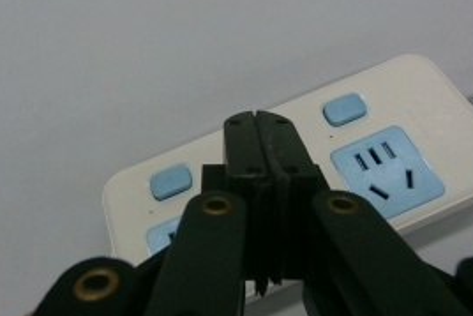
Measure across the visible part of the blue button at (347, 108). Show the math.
Actual span ≈ 1.8 cm
Edges: (325, 117), (363, 102)
Apparent span = √((363 - 325)² + (117 - 102)²) = 41 px
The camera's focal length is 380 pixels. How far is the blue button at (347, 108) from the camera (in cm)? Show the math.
Distance from the camera = focal length · actual span / apparent span = 380 · 1.8 / 41 = 16.7 cm
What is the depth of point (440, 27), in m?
0.226
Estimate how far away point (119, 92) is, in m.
0.235
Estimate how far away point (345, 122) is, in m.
0.169
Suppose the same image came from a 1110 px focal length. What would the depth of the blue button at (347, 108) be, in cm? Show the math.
Distance from the camera = focal length · actual span / apparent span = 1110 · 1.8 / 41 = 48.7 cm
